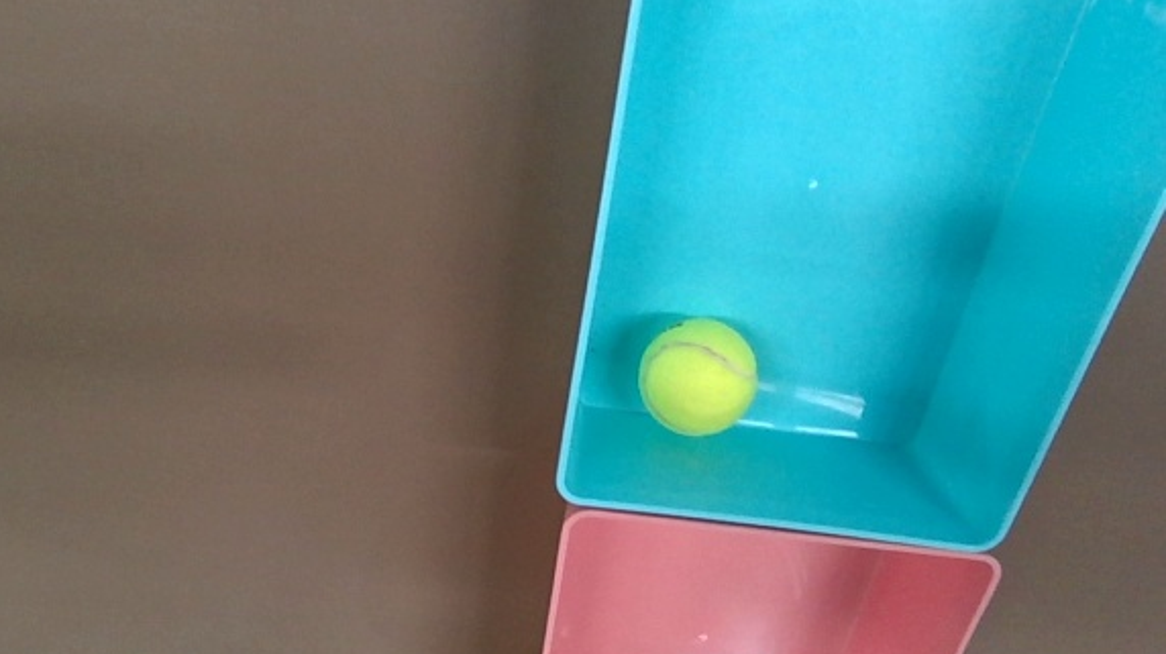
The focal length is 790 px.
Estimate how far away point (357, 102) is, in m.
0.425
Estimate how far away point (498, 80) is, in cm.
41.6
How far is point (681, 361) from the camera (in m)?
0.428
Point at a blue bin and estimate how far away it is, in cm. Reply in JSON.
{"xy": [887, 153], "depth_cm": 42.5}
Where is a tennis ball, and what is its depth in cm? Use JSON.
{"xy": [698, 369], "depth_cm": 42.5}
